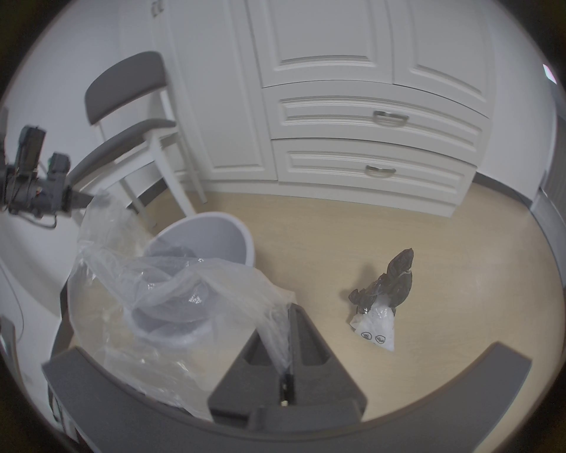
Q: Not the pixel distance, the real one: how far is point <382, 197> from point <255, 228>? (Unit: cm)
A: 52.3 cm
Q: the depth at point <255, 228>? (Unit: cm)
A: 57.6 cm
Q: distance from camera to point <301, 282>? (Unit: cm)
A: 40.1 cm
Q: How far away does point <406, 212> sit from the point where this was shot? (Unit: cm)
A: 52.9 cm
